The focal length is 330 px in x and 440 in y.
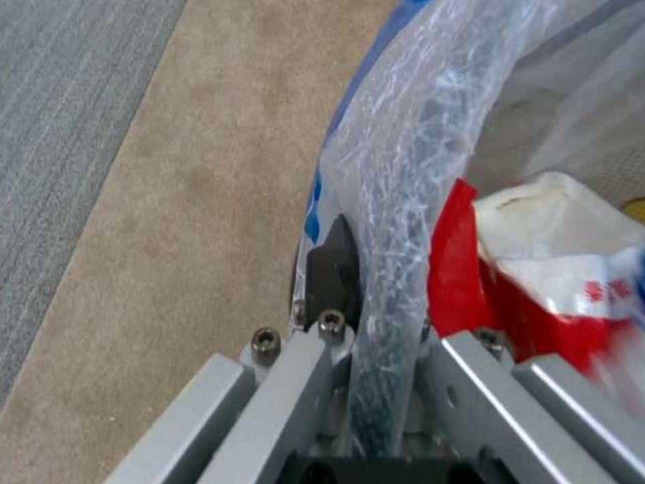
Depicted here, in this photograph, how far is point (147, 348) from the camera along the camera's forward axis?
45.8cm

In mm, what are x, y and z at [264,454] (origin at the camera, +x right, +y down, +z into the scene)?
(-11, 29, 60)

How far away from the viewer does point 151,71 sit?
679 mm

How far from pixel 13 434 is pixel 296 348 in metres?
0.547

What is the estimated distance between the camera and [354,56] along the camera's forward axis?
66.1 cm

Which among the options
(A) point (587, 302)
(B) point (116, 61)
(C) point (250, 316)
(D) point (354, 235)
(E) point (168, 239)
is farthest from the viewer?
(B) point (116, 61)

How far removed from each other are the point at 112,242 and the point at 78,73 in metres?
0.359

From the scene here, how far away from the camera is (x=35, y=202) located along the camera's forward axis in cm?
56.6

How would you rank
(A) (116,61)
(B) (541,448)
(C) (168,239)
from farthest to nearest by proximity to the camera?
(A) (116,61) → (C) (168,239) → (B) (541,448)

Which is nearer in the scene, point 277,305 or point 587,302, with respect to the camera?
point 587,302

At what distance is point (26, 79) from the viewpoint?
687 mm

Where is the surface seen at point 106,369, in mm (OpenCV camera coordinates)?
(-298, 132, 449)

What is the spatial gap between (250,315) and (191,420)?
16.31 inches

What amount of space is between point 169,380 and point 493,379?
454 mm

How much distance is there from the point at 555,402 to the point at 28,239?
2.340 ft

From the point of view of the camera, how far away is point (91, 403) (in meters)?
0.432

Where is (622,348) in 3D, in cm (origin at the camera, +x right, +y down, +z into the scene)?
(11.7, 3.1, 12.8)

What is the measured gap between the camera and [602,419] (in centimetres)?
6.5

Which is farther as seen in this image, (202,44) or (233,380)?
(202,44)

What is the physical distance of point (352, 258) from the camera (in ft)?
0.355

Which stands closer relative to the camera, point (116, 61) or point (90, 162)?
point (90, 162)

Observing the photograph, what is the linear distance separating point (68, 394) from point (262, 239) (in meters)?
0.307

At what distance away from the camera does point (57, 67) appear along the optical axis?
27.55 inches
